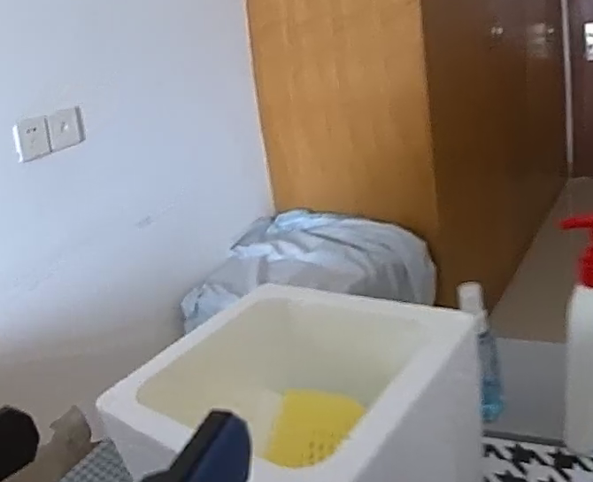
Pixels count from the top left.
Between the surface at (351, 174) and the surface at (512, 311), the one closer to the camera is the surface at (351, 174).
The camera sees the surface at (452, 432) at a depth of 0.30 m.
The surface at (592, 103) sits 3.27 m from the camera.
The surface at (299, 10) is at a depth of 1.53 m.
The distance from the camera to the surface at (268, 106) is 1.72 m.
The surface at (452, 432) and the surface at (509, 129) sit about 2.07 m from each other.
